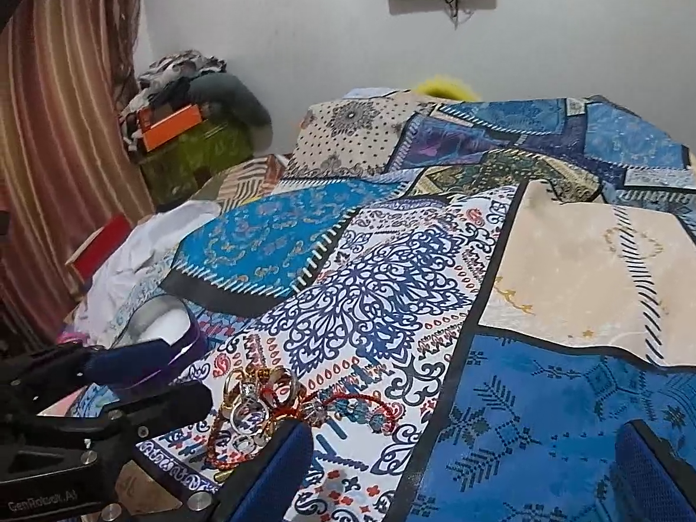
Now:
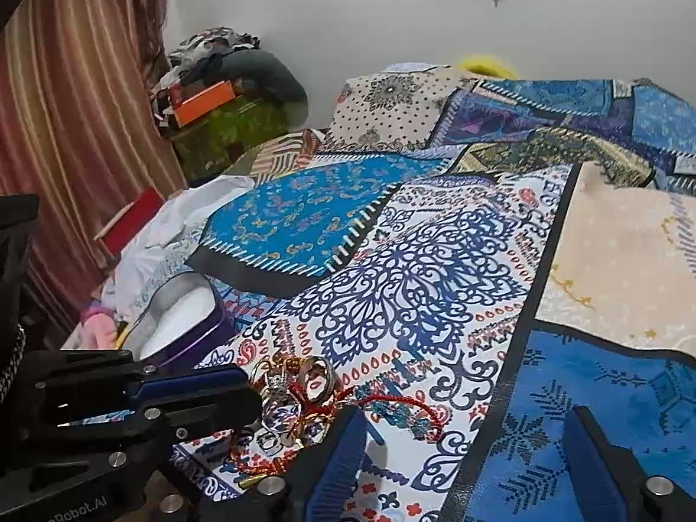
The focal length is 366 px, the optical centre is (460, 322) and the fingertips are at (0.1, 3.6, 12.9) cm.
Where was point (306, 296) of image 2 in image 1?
[274, 313]
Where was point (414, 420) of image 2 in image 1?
[372, 416]
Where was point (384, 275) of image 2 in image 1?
[343, 291]
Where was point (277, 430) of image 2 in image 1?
[251, 432]
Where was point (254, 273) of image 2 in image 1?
[225, 295]
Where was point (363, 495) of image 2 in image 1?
[328, 480]
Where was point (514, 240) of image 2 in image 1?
[461, 256]
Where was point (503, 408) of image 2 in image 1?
[449, 402]
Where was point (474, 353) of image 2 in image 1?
[423, 356]
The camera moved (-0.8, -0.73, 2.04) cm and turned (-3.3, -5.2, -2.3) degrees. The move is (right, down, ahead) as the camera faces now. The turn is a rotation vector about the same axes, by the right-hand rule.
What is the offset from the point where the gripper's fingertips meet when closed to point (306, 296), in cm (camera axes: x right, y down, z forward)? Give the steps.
Same point in image 1: (274, 313)
Lens distortion: noticeable, but triangulation still works here
Without the rotation = (274, 313) rotated by (3.3, 5.2, 2.3) degrees = (314, 286)
Parallax in y = 286 − 296 = -10 px
Pixels from centre = 286 − 322 = -36 px
Depth = (focal length × move down − pixels from centre × move ahead) / parallax = (366 × (-0.73) − (-36) × 2.04) / (-10) = (-267.18 − (-73.44)) / (-10) = -193.74 / (-10) = 19.4 cm
Right of the camera ≈ -8.7 cm
Down from the camera ≈ -1.5 cm
From the fingertips = (right, down, depth) − fingertips = (-8.7, -1.5, 19.4) − (0.1, 3.6, 12.9) = (-8.8, -5.1, 6.5) cm
Between the fingers? no
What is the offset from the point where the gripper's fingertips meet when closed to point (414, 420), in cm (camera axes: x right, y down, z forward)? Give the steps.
Same point in image 1: (372, 416)
Lens distortion: small
Without the rotation = (372, 416) rotated by (3.3, 5.2, 2.3) degrees = (404, 390)
Parallax in y = 390 − 420 = -30 px
Pixels from centre = 390 − 322 = 68 px
Depth = (focal length × move down − pixels from centre × move ahead) / parallax = (366 × (-0.73) − 68 × 2.04) / (-30) = (-267.18 − 138.72) / (-30) = -405.9 / (-30) = 13.5 cm
Right of the camera = (x − centre x) × depth / focal length = (414 − 460) × 13.5 / 366 = -1.7 cm
Down from the camera = (y − centre y) × depth / focal length = (420 − 322) × 13.5 / 366 = 3.6 cm
From the fingertips = (right, down, depth) − fingertips = (-1.7, 3.6, 13.5) − (0.1, 3.6, 12.9) = (-1.8, 0.0, 0.6) cm
Between the fingers? maybe
